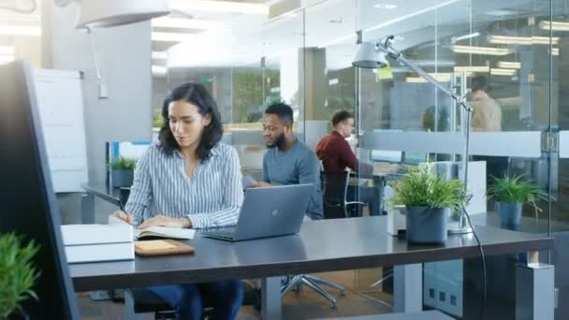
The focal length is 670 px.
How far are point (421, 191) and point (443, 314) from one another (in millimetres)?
444

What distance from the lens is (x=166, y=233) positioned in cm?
207

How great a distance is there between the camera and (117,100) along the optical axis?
5.05 meters

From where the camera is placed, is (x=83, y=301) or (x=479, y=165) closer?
(x=479, y=165)

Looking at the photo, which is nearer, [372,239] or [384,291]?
[372,239]

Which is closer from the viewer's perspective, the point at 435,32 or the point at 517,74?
the point at 517,74

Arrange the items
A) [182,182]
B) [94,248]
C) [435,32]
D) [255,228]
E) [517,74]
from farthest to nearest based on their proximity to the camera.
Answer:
[435,32] → [517,74] → [182,182] → [255,228] → [94,248]

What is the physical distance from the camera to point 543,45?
3504 mm

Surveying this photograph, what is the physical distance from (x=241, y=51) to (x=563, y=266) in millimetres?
6163

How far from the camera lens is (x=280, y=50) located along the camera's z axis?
8.01 m

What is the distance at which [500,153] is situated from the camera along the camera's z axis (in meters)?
3.66

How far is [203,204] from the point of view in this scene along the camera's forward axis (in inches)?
105

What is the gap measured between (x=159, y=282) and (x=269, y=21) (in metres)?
6.65

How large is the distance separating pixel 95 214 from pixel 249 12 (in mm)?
4099

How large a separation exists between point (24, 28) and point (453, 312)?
318 inches

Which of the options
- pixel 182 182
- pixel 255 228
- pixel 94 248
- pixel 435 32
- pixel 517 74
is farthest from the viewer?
pixel 435 32

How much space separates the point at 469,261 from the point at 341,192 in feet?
6.98

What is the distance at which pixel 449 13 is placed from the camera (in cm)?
421

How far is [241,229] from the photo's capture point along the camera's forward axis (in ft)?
6.67

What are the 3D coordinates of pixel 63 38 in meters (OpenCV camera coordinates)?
(-1.62, -0.89, 4.90)

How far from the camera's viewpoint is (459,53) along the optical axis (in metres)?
4.08

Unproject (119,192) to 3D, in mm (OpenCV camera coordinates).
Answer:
(-1038, 203, 4211)

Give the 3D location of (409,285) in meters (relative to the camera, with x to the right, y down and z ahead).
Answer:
(0.47, 0.48, 2.54)
